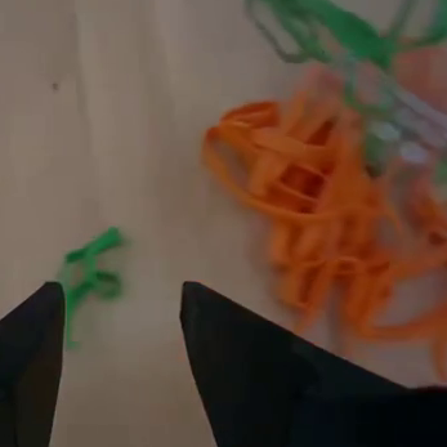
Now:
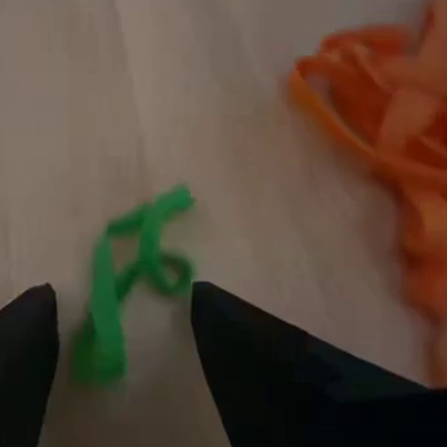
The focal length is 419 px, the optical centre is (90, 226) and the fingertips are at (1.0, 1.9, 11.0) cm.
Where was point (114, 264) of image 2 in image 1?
[71, 282]
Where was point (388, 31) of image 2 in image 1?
[266, 107]
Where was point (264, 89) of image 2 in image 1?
[186, 149]
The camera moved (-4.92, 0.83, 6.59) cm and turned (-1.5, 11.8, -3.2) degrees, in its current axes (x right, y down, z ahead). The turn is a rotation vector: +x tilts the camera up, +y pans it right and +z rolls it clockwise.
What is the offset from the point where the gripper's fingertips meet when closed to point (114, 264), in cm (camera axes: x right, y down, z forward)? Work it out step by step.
Match in image 1: (71, 282)
Lens distortion: small
Without the rotation = (71, 282) rotated by (1.5, -11.8, 3.2) degrees = (-20, 269)
Parallax in x = -20 − 114 = -134 px
Pixels from centre = -20 − 90 = -110 px
Depth = (focal length × move right − pixels from centre × move ahead) ÷ parallax = (419 × (-4.92) − (-110) × 6.59) ÷ (-134) = (-2061.48 − (-724.9)) ÷ (-134) = -1336.58 ÷ (-134) = 10.0 cm
Right of the camera = (x − centre x) × depth ÷ focal length = (114 − 90) × 10.0 ÷ 419 = 0.6 cm
Down from the camera = (y − centre y) × depth ÷ focal length = (264 − 226) × 10.0 ÷ 419 = 0.9 cm
Offset = (right, down, depth) − fingertips = (0.6, 0.9, 10.0) − (1.0, 1.9, 11.0) = (-0.4, -1.0, -1.0) cm
Would closing now pinch that exact spot? maybe
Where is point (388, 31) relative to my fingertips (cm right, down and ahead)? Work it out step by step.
Match in image 1: (266, 107)
Lens distortion: small
Without the rotation = (266, 107) rotated by (1.5, -11.8, 3.2) degrees = (178, 110)
Parallax in x = 178 − 388 = -210 px
Pixels from centre = 178 − 90 = 88 px
Depth = (focal length × move right − pixels from centre × move ahead) ÷ parallax = (419 × (-4.92) − 88 × 6.59) ÷ (-210) = (-2061.48 − 579.92) ÷ (-210) = -2641.4 ÷ (-210) = 12.6 cm
Right of the camera ≈ 9.1 cm
Down from the camera ≈ -6.0 cm
Offset = (right, down, depth) − fingertips = (9.1, -6.0, 12.6) − (1.0, 1.9, 11.0) = (8.1, -7.9, 1.6) cm
Would closing now pinch that exact spot? no
